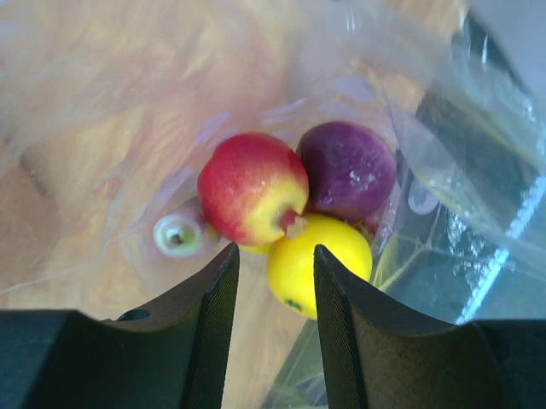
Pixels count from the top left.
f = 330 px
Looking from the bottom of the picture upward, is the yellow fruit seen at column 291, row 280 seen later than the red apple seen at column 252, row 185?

no

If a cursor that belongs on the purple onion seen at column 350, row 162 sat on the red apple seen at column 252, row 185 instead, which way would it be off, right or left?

left

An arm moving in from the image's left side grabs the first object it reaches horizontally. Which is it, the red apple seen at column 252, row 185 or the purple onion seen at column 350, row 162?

the red apple

